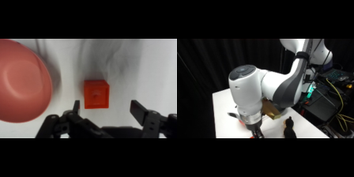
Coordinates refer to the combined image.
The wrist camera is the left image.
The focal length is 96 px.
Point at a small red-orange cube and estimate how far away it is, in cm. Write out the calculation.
Location: (96, 94)
Endpoints: (84, 94), (108, 94)
Span in the image = 108 - 84 = 24 px
Real span ~ 5.2 cm
Depth = focal length * real span / span in the image = 96 * 5.2 / 24 = 20.8 cm
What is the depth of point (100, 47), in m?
0.224
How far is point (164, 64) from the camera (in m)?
0.237
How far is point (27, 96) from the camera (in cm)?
25.3
